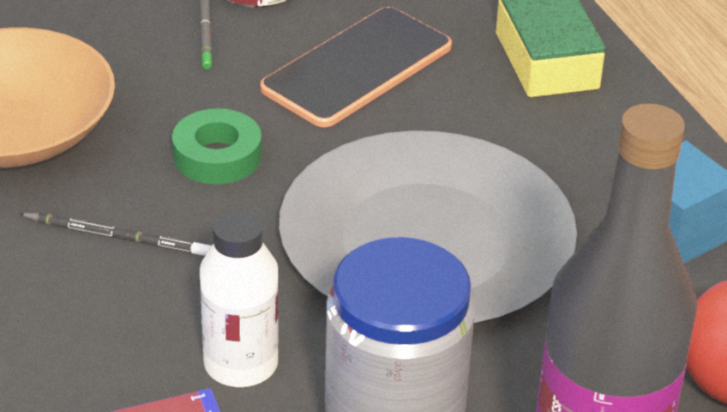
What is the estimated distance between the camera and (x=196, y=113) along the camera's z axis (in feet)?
4.361

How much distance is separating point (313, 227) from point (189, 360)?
5.62 inches

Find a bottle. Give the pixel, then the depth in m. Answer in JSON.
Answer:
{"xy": [625, 288], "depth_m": 0.908}

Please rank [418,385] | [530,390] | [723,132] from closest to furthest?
1. [418,385]
2. [530,390]
3. [723,132]

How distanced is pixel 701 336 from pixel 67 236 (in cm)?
44.1

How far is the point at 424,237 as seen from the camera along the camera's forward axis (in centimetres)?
125.3

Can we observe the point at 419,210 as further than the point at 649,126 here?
Yes

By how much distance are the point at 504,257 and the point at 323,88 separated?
0.223 m

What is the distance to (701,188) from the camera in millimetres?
1224

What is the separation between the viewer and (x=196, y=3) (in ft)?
4.835

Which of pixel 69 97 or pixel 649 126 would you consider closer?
pixel 649 126

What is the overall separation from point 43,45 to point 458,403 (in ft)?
1.618

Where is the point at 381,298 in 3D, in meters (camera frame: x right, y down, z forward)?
(0.010, 0.052, 1.014)

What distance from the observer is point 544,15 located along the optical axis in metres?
1.401

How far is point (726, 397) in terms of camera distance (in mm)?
1114

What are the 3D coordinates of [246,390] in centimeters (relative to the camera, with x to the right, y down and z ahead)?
(-7.4, 11.7, 114.2)

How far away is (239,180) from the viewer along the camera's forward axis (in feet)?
4.270

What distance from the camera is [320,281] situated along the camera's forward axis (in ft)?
3.926
